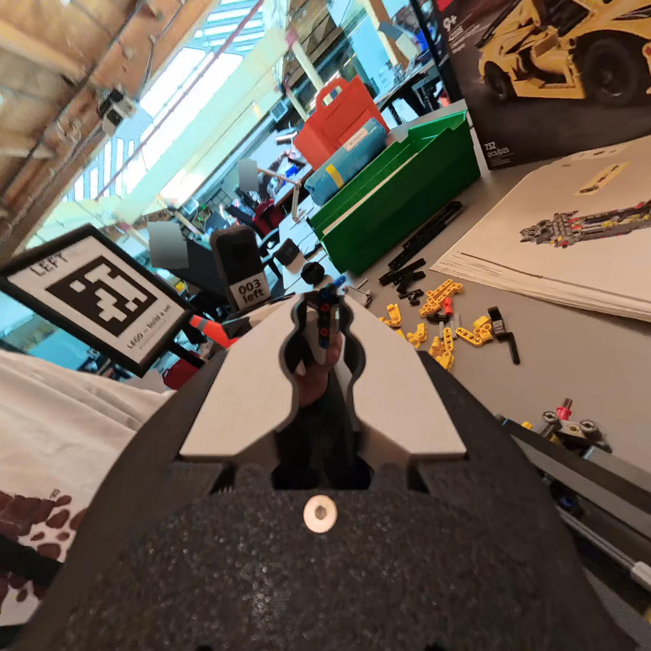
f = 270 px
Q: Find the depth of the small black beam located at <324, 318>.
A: 15.1 cm or so.
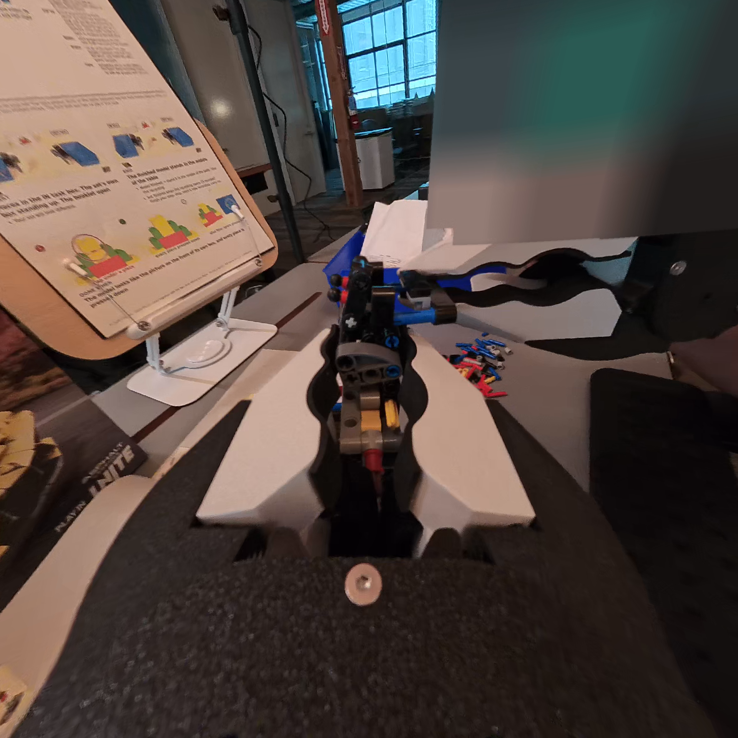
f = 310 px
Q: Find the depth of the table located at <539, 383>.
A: 38.4 cm or so.
